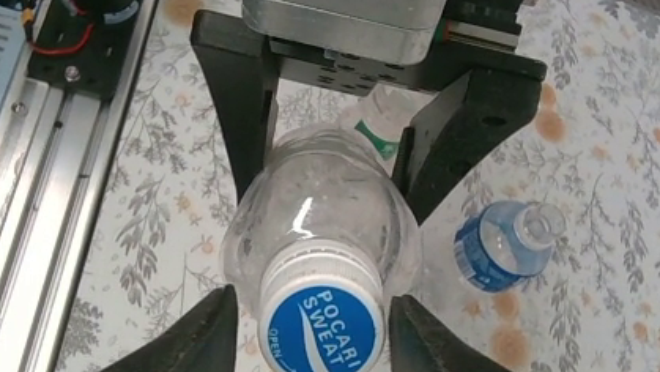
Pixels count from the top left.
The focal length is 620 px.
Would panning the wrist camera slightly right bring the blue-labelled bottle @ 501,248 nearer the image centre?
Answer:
yes
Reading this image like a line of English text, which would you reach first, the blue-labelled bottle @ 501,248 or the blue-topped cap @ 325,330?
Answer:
the blue-topped cap
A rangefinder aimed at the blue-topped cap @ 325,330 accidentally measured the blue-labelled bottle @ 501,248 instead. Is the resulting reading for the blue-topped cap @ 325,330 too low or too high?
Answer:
too high
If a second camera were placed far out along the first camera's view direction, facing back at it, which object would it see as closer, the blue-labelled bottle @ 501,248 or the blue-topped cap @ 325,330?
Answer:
the blue-labelled bottle
